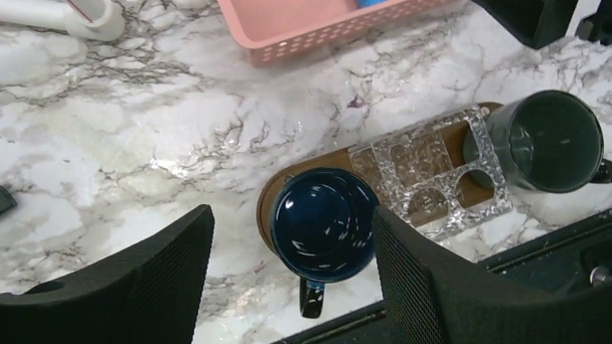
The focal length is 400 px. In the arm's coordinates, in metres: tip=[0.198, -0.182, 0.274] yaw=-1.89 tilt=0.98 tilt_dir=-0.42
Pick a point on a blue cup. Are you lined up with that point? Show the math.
Blue cup: pixel (322, 222)
Spot straight below the gripper: (272, 210)
Gap right in the image ≈ 0.052 m
Gap up in the image ≈ -0.013 m
Image right, in the arm's axes = (cos(yaw), sin(yaw)) = (cos(-1.89), sin(-1.89)) = (-0.314, -0.949)
Image up, in the arm's axes = (-sin(yaw), cos(yaw)) = (0.949, -0.314)
Move = gap right * image right + gap up * image up = 0.052 * (-0.314, -0.949) + (-0.013) * (0.949, -0.314) = (-0.029, -0.045) m
Goal = tip + move = (0.198, -0.182) + (-0.029, -0.045) = (0.169, -0.227) m
Distance to move = sqrt((-0.029)^2 + (-0.045)^2) = 0.054 m
Lined up (within 0.02 m)? 0.054 >= 0.02, so no
